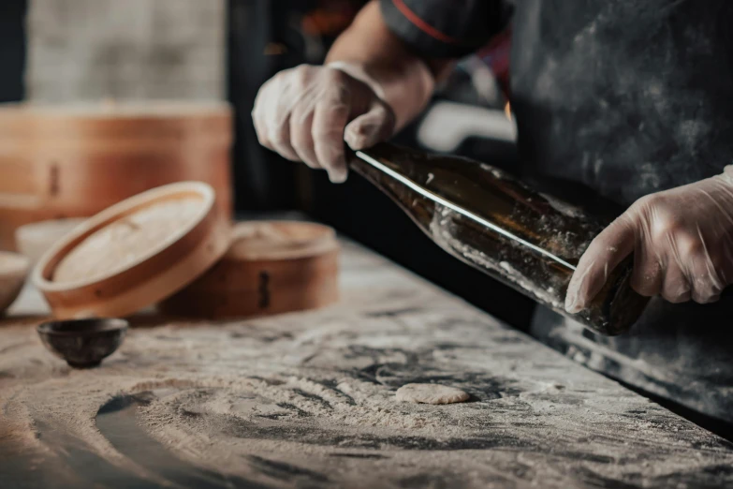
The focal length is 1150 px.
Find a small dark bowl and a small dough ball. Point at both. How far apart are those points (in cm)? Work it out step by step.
Small dark bowl: pixel (83, 339), depth ~ 95.7 cm
Small dough ball: pixel (431, 393), depth ~ 89.1 cm
Offset in the image plane ~ 28.7 cm
Depth offset = 95.7 - 89.1 = 6.6 cm
Straight-line distance = sqrt(offset in the image plane**2 + depth offset**2) = sqrt(28.7**2 + 6.6**2) = 29.4 cm
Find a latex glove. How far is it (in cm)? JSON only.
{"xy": [321, 115], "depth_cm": 100.6}
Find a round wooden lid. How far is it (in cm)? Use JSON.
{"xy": [135, 253], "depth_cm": 112.4}
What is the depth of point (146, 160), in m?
1.439
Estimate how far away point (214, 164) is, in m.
1.531
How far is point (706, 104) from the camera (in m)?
0.926
